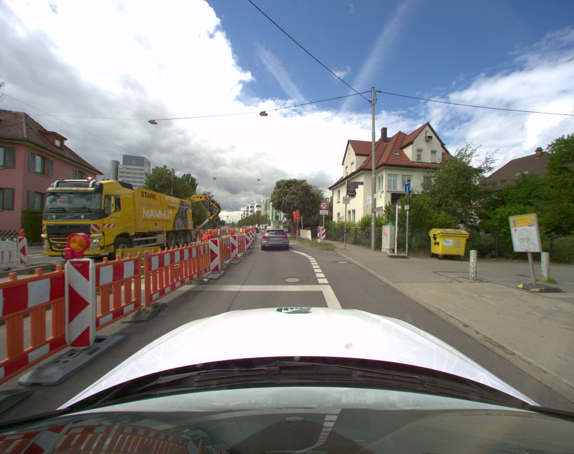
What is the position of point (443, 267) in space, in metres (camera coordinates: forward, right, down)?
(7.58, 5.40, 1.46)

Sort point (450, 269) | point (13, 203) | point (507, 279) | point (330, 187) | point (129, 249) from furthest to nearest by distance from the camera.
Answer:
1. point (330, 187)
2. point (13, 203)
3. point (129, 249)
4. point (450, 269)
5. point (507, 279)

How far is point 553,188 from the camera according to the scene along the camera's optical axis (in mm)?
16463

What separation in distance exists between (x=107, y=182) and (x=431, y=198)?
16889 millimetres

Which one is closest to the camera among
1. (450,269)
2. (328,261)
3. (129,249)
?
(450,269)

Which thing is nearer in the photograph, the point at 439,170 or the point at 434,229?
the point at 434,229

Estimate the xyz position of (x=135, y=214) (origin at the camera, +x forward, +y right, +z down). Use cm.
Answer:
(1136, -824, -61)

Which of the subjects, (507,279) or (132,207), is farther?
(132,207)

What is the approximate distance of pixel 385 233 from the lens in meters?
11.8

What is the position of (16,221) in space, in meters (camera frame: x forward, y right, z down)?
(15.08, -19.25, -0.30)

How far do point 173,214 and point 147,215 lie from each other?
9.53ft

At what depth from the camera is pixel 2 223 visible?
48.7 feet

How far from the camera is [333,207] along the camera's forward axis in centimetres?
3191

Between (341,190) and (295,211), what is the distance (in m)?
7.71

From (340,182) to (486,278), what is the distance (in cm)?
2307

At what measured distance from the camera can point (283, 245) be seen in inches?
522

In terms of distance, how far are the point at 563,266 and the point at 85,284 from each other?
52.1 ft

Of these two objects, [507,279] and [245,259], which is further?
[245,259]

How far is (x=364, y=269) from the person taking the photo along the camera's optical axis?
24.9 ft

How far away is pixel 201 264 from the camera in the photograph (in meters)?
6.21

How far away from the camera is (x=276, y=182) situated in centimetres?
2657

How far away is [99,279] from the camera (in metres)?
2.76

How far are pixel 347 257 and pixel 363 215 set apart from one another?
1318 centimetres
